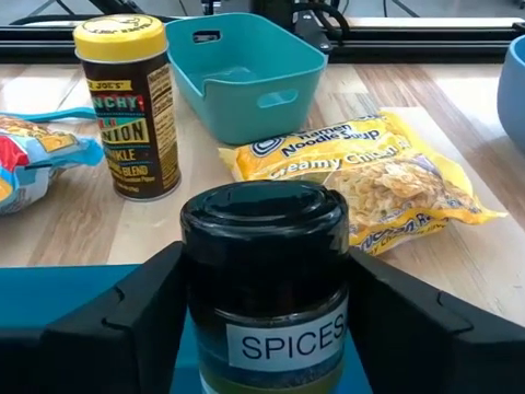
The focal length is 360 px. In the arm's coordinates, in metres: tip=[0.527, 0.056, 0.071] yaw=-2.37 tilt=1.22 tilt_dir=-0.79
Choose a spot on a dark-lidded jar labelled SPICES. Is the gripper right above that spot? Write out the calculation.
Dark-lidded jar labelled SPICES: pixel (264, 290)
Where the gripper would land: (265, 259)
Offset right in the picture ≈ -0.003 m
Offset up in the picture ≈ -0.025 m
Picture right, in the arm's axes = (cos(yaw), sin(yaw)) = (cos(-2.37), sin(-2.37)) = (-0.717, -0.697)
Picture up, in the arm's axes = (-sin(yaw), cos(yaw)) = (0.697, -0.717)
Move = offset right × picture right + offset up × picture up = -0.003 × (-0.717, -0.697) + (-0.025) × (0.697, -0.717) = (-0.015, 0.020) m
Goal = tip + move = (0.527, 0.056) + (-0.015, 0.020) = (0.512, 0.076) m
Distance to move = √((-0.015)² + 0.020²) = 0.025 m
Lined up (within 0.02 m)? 0.025 ≥ 0.02, so no
